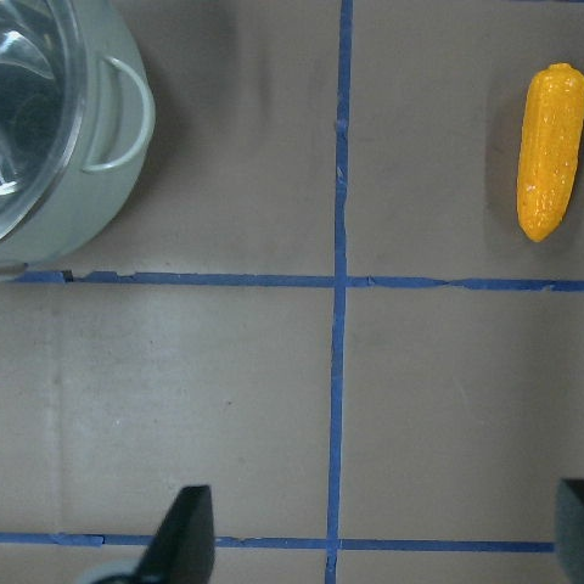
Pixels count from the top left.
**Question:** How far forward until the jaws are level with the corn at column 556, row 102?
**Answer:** 0.283 m forward.

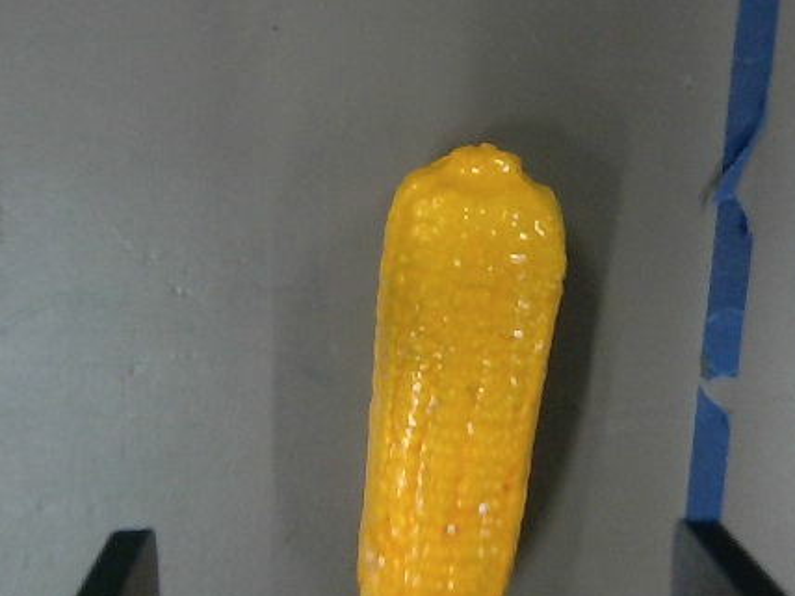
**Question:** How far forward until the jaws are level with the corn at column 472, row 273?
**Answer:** 0.030 m forward.

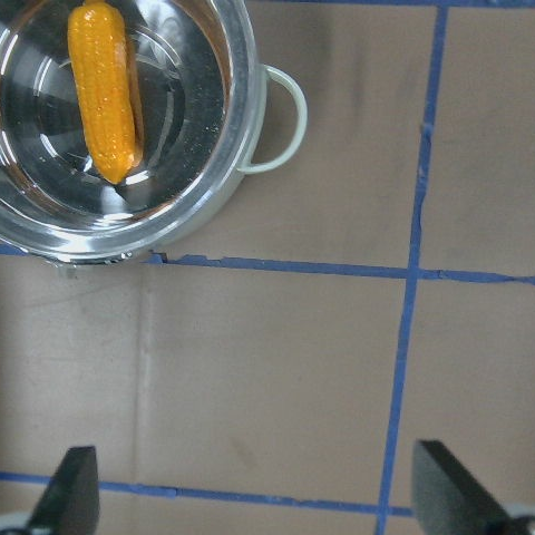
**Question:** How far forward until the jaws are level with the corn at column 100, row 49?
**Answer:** 0.236 m forward.

